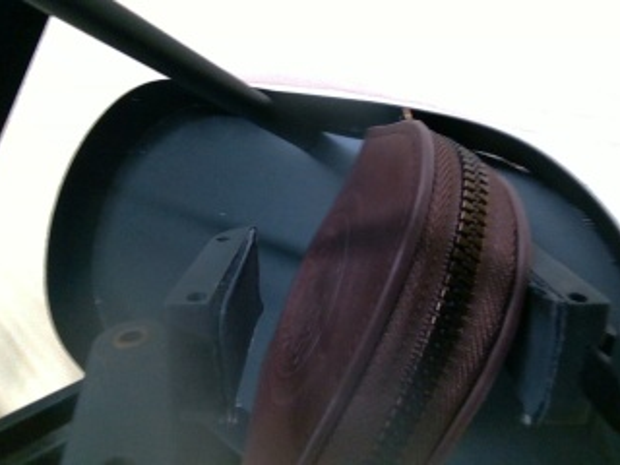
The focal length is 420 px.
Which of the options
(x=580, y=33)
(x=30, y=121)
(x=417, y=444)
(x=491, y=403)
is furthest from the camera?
(x=30, y=121)

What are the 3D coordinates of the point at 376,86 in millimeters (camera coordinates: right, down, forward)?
(29, -64, 182)

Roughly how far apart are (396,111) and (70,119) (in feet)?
0.988

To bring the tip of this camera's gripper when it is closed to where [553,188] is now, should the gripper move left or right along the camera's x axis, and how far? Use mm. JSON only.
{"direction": "right", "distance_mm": 63}

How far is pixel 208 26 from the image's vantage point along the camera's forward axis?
10.20 inches

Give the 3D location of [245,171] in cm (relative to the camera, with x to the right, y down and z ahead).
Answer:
(-3.2, -3.1, 21.3)

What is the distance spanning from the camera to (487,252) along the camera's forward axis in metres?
0.078

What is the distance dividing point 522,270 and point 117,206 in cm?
25.4

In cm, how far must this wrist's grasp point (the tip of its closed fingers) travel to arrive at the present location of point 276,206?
9.2

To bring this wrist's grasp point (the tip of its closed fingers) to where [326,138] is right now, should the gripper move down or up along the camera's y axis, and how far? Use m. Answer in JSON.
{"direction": "up", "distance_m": 0.048}

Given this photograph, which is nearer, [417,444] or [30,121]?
[417,444]

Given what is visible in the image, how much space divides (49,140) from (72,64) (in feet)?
0.216

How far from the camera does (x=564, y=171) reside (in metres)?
0.120

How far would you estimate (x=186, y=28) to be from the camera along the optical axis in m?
0.271

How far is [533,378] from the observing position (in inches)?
3.16

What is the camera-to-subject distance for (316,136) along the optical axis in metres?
0.187

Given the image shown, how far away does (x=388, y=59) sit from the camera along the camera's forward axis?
0.594 feet

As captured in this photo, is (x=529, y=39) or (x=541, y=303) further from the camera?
(x=529, y=39)

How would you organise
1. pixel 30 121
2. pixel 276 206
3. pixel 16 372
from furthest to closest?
pixel 30 121 > pixel 16 372 > pixel 276 206

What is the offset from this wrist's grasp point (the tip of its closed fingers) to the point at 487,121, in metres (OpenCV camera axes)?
(0.052, -0.048, 0.040)

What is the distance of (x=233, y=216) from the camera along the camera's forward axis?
0.212 metres

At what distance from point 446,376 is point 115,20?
0.120 meters

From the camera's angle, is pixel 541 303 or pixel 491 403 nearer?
pixel 541 303

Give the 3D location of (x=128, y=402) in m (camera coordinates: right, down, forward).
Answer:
(-0.023, 0.022, 0.055)

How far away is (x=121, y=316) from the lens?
0.249 metres

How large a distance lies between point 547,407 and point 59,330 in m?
0.237

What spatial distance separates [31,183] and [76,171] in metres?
0.128
